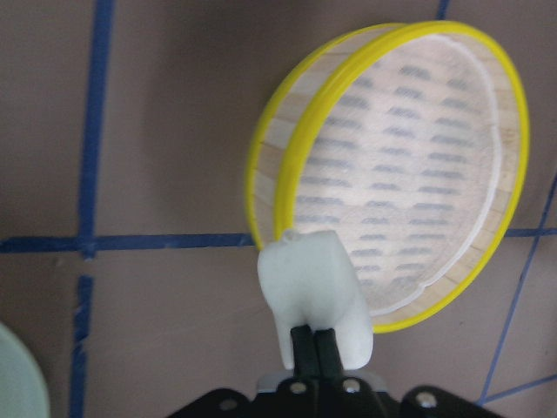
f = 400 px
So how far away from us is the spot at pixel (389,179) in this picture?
31.3 centimetres
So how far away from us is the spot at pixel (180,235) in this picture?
27.9 centimetres
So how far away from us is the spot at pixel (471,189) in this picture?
35.0 centimetres
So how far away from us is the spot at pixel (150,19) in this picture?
23.1 centimetres
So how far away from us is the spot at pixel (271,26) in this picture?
26.3 centimetres
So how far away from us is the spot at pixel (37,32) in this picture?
21.0 centimetres
